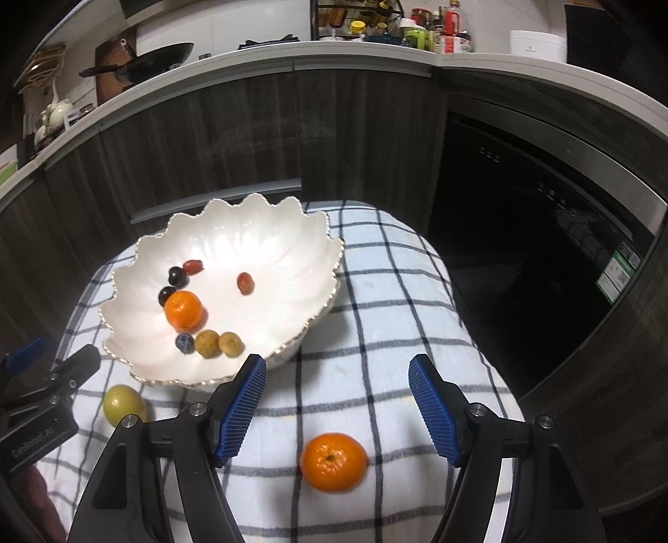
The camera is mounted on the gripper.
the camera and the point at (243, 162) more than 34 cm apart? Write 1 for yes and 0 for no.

1

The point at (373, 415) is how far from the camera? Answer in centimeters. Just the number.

19.2

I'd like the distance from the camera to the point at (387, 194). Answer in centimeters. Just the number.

74.0

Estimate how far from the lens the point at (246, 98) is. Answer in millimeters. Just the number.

475

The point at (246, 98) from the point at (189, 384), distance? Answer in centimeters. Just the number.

63.6

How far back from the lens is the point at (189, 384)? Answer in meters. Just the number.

0.147

